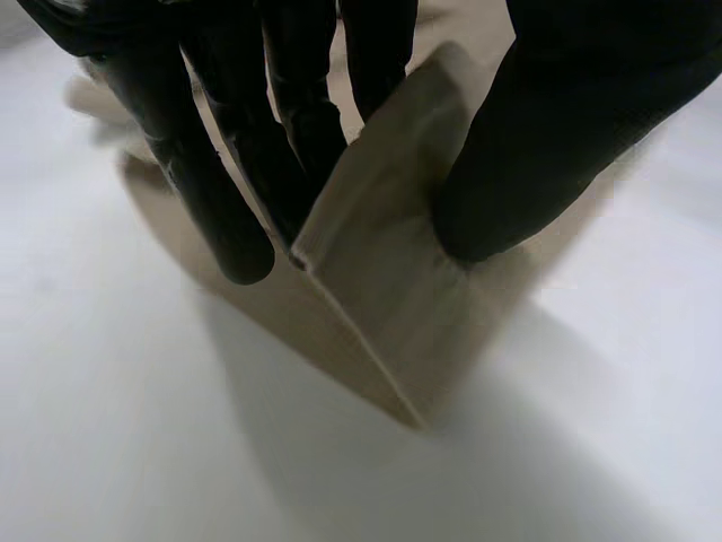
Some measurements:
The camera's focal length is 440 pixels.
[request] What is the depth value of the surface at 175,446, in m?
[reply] I'd estimate 0.202m.
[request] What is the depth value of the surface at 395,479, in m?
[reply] I'd estimate 0.196m.
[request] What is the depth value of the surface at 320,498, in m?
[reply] I'd estimate 0.191m.
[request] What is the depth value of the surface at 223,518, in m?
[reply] I'd estimate 0.187m.
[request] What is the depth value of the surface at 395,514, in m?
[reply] I'd estimate 0.188m.
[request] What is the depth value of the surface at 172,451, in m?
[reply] I'd estimate 0.201m.
